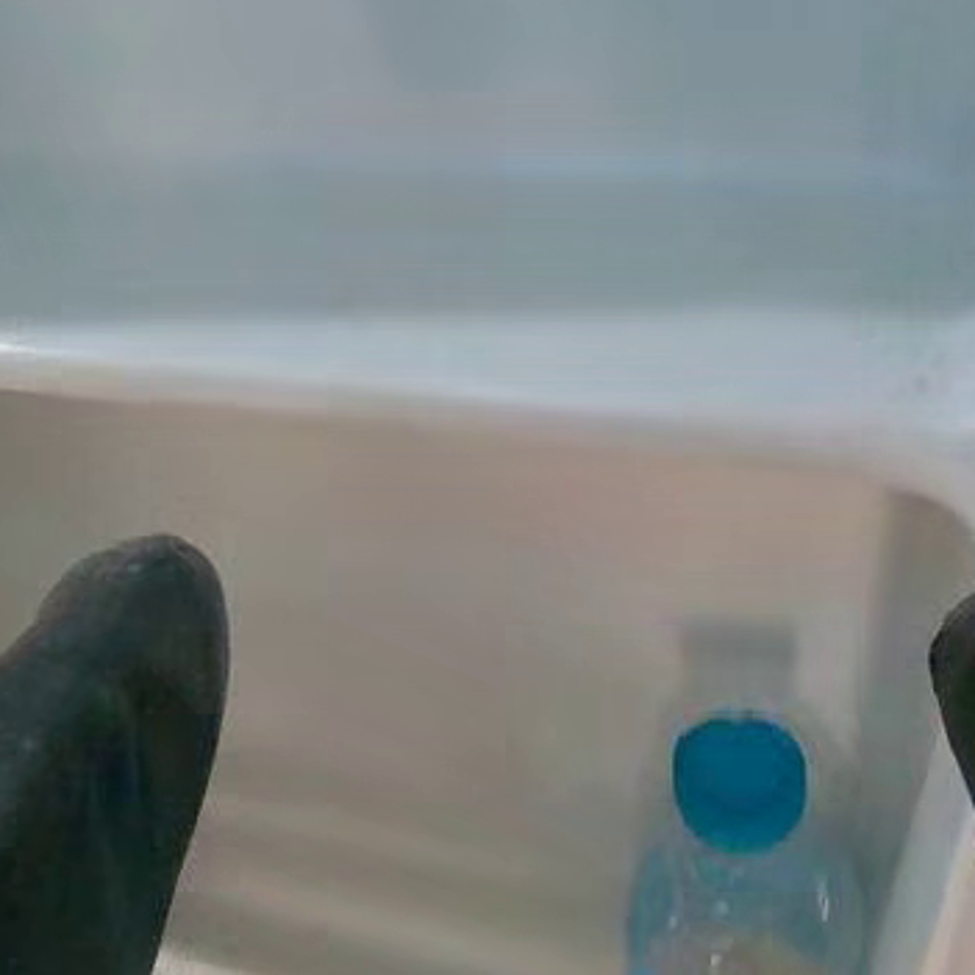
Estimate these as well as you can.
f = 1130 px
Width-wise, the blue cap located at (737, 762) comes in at 1 inch.
